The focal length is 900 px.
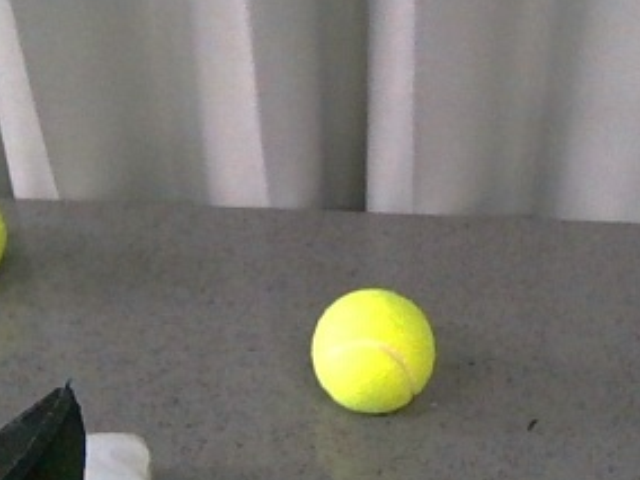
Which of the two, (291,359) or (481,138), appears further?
(481,138)

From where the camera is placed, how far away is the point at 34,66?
66.8 cm

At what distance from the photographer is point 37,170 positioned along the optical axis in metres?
0.72

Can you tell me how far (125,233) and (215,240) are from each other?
2.79 inches

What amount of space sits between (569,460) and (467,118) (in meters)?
0.29

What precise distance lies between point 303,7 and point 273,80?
5.6 centimetres

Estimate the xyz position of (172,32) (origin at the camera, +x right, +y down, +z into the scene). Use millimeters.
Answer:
(-110, -156, 678)

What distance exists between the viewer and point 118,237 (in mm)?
684

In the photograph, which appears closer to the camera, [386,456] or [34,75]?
[386,456]

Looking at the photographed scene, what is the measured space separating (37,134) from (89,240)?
95 millimetres

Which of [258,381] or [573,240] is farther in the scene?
[573,240]

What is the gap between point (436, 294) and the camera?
0.61 m

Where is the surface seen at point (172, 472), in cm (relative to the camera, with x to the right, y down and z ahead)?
(-7.6, 12.0, 47.2)

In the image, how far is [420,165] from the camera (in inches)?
26.56

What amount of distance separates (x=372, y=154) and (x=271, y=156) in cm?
7.8

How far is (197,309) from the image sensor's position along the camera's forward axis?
59.8cm

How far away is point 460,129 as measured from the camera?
668 mm

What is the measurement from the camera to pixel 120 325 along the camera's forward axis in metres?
0.59

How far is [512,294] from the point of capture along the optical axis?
1.984 ft

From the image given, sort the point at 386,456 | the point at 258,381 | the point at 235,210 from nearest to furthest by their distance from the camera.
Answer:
the point at 386,456 < the point at 258,381 < the point at 235,210

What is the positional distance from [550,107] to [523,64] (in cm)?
4.2

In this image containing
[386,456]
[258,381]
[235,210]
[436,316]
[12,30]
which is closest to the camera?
[386,456]

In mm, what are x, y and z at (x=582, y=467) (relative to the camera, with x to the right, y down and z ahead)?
(137, 119, 464)
